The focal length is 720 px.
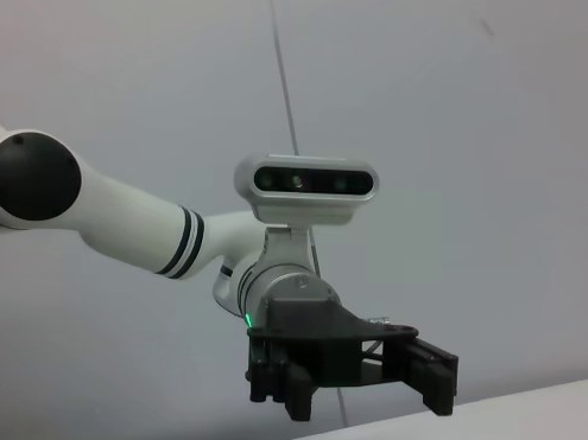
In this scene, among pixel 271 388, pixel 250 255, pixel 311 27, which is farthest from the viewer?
pixel 311 27

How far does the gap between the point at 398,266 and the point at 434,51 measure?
9.95 inches

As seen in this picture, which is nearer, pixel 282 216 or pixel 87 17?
pixel 282 216

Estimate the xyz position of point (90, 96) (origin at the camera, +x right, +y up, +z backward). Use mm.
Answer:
(-225, 137, -803)

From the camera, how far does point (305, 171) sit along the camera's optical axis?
49.6 centimetres

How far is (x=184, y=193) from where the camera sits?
0.82 m

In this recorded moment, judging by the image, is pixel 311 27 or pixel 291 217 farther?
pixel 311 27

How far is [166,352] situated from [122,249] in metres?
0.33

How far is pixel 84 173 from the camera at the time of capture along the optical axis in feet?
1.61

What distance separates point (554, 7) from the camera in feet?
2.77

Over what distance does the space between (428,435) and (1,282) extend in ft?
1.64

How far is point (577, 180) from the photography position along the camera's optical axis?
863mm

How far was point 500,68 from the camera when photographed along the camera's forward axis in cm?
84.3

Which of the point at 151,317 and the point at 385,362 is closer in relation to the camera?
the point at 385,362

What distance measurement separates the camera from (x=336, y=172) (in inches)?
19.74

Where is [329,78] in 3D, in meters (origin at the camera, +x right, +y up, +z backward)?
(0.041, 0.162, -0.823)

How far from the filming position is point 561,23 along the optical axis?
33.35 inches

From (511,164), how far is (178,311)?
0.43 meters

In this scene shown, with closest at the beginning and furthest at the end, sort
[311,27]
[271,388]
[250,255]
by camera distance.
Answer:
[271,388] < [250,255] < [311,27]

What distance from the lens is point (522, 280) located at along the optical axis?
865 mm

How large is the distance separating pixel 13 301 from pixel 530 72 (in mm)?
646

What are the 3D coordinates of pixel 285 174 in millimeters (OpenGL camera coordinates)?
(-6, 31, -494)

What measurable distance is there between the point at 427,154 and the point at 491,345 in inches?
9.60
